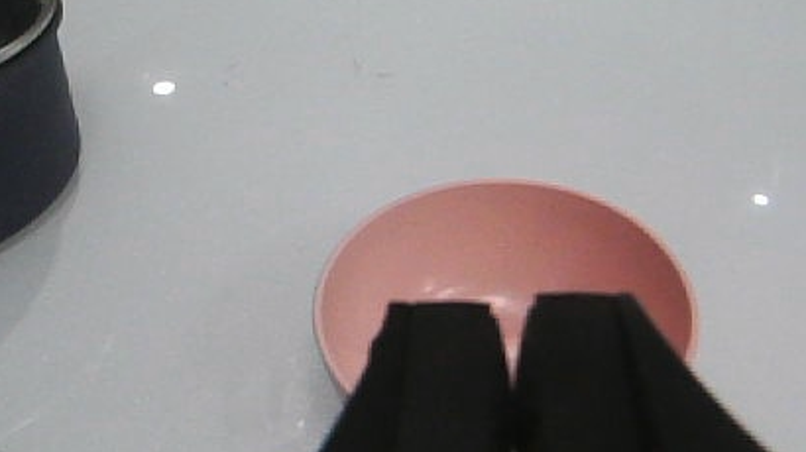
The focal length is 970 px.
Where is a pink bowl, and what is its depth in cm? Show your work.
Location: (492, 242)
Opposite edges: (318, 295), (672, 260)
Span in pixels = √((672 - 318)² + (295 - 260)²) = 356 px
Real span ≈ 13.5 cm
Distance = focal length · real span / span in pixels = 970 · 13.5 / 356 = 36.8 cm
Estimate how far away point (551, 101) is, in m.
0.57
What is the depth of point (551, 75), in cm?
59.1
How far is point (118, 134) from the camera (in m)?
0.52
